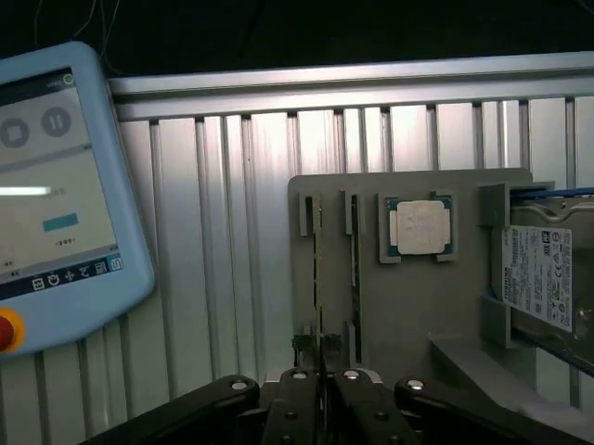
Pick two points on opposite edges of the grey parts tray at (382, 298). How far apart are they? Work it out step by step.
Physical span ≈ 16.6 cm
Edge pixels: (293, 281), (488, 275)
Span in pixels = sqrt((488 - 293)^2 + (281 - 275)^2) = 195 px
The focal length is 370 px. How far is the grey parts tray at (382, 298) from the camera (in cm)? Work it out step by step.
Distance from the camera = focal length * physical span / span in pixels = 370 * 16.6 / 195 = 31.5 cm
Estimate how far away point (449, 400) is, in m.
0.090
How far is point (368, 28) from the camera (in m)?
1.082
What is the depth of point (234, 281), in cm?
31.8
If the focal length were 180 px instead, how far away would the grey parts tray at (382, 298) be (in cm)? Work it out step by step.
Distance from the camera = focal length * physical span / span in pixels = 180 * 16.6 / 195 = 15.3 cm
